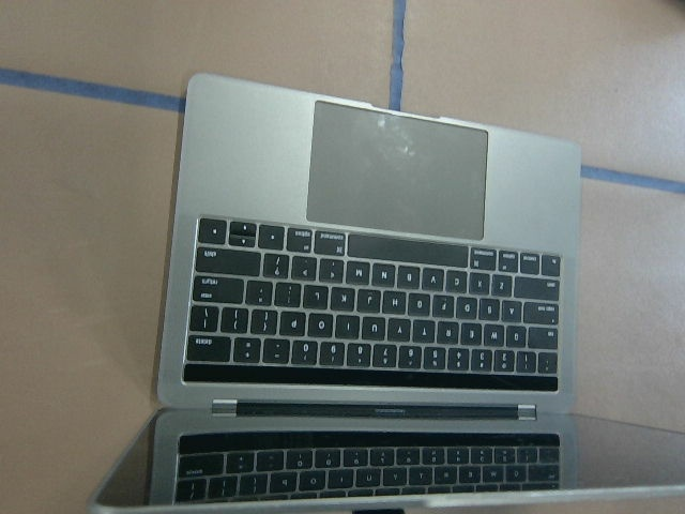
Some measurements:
[request] The point at (334, 236) — depth? (Unit: centimeters) Number only.
[reply] 34.5
[request] Camera-to-point at (410, 469) range? (Unit: centimeters) Number only.
[reply] 19.5
[request] Is the point at (238, 447) more distant from the camera than 30 centimeters? Yes or no?
[reply] No.
[request] How far from the camera would you say the point at (93, 84) is? (Unit: centimeters) Number only.
[reply] 31.9
[request] Please tell me the depth of the point at (150, 443) as seen from the camera. (Unit: centimeters) Number only.
[reply] 19.0
[request] Measure the point at (238, 447) to the point at (334, 236), straight line. (Unit: centimeters) Number only.
[reply] 17.8
[request] How long would a straight line from the point at (410, 469) to the point at (150, 443) be? (Unit: centimeters) Number only.
[reply] 10.1
[request] Estimate depth: the point at (425, 359). (Unit: centimeters) Number only.
[reply] 35.7
